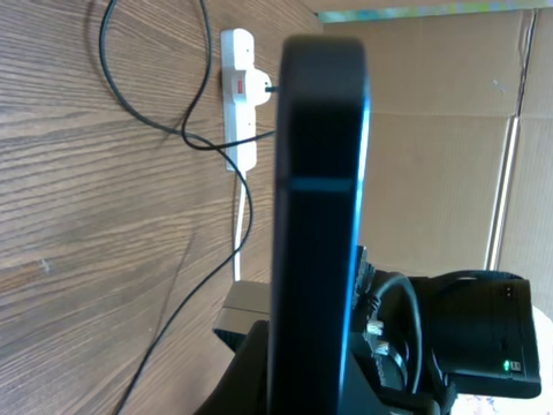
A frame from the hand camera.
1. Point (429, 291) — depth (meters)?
roughly 0.223 m
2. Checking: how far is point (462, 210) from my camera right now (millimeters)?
roughly 870 mm
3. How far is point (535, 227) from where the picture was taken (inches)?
roughly 32.0 in
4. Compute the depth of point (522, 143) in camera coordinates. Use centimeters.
roughly 80.2 cm
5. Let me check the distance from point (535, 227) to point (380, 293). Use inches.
roughly 33.1 in
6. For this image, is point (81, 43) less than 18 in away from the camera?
yep
